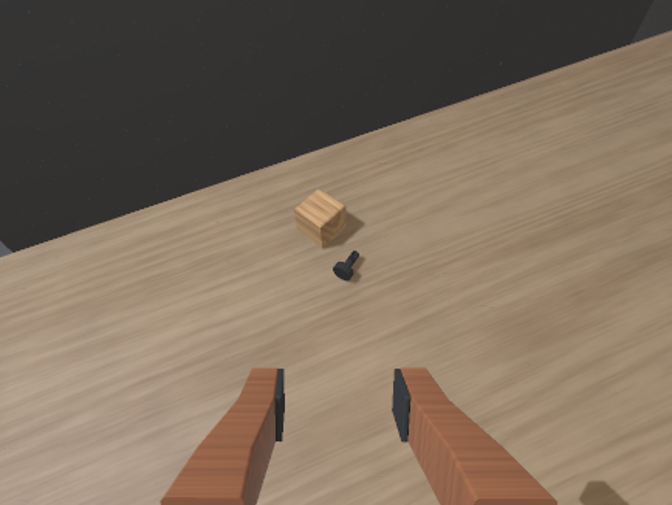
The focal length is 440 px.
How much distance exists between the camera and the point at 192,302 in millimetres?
411

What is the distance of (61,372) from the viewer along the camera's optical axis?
37.5 cm

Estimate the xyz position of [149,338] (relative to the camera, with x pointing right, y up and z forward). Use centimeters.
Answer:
(-17.1, -7.8, 39.1)

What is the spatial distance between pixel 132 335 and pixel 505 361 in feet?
1.064

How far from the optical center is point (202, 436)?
0.343 metres

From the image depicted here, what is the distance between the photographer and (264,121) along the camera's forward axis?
0.872 metres

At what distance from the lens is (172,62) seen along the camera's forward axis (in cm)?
70.6

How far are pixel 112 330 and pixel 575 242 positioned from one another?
0.443m

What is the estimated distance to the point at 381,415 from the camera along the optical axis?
349mm

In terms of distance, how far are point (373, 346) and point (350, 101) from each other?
67.5 cm

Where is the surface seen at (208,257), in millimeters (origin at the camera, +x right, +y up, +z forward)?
(-132, -6, 440)

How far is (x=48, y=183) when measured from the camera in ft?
2.540

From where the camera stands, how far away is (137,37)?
65.3 cm
